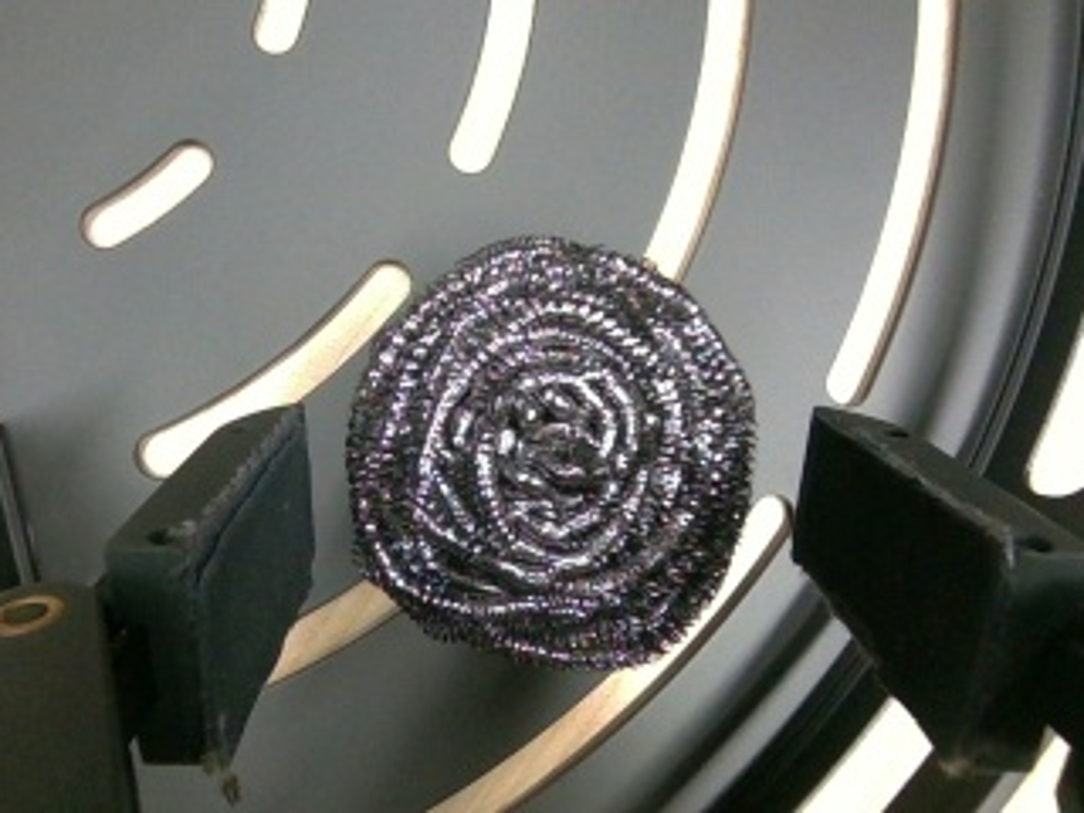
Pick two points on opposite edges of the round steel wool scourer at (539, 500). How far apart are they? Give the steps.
Physical size ~ 5.4 cm
Opposite edges: (501, 653), (602, 249)
Size in the image = sqrt((602 - 501)**2 + (653 - 249)**2) = 416 px
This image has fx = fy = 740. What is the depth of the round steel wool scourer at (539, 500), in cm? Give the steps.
Depth = focal length * physical size / size in the image = 740 * 5.4 / 416 = 9.6 cm
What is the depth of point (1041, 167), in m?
0.140
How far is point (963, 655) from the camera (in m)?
0.069
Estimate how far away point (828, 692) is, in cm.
13.3
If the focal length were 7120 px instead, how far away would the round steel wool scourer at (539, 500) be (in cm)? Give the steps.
Depth = focal length * physical size / size in the image = 7120 * 5.4 / 416 = 92.4 cm
